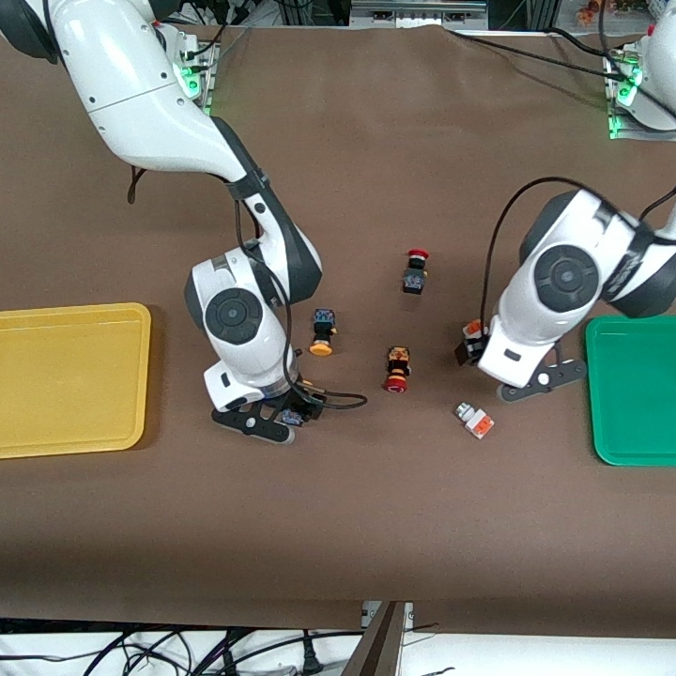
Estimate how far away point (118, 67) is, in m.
0.649
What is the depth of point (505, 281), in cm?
114.6
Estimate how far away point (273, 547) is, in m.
0.995
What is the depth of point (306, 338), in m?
1.107
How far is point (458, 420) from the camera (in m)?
1.059
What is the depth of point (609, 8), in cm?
220.0
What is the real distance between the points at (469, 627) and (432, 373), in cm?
41.5
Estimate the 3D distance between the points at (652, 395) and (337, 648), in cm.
67.0
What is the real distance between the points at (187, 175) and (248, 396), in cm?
58.7
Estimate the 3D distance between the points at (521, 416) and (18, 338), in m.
0.911
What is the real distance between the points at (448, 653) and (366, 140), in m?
0.941
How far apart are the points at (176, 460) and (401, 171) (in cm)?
68.2
